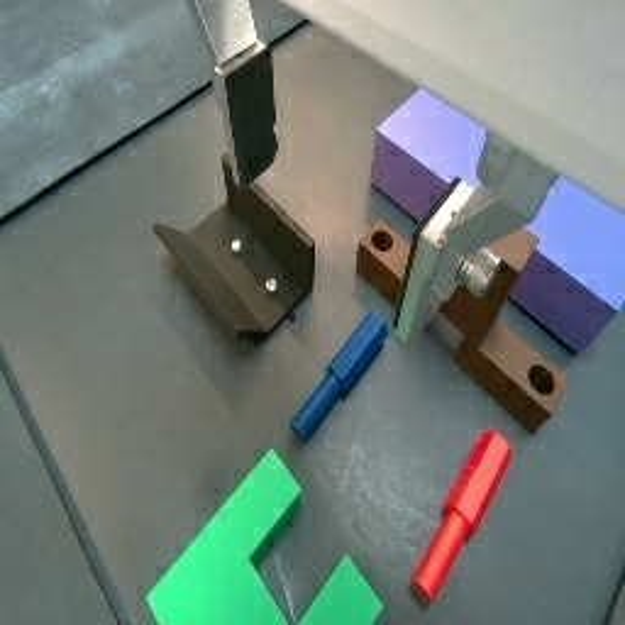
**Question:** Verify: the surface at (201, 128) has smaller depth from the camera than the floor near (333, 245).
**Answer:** Nope.

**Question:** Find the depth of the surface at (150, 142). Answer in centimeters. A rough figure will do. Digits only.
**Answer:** 44

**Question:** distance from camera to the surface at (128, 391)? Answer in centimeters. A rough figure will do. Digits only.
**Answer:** 31

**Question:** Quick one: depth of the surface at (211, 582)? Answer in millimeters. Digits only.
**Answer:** 225

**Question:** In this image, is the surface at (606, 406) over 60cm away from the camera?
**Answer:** Nope.

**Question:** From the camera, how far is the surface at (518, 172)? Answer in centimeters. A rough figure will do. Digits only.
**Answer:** 8

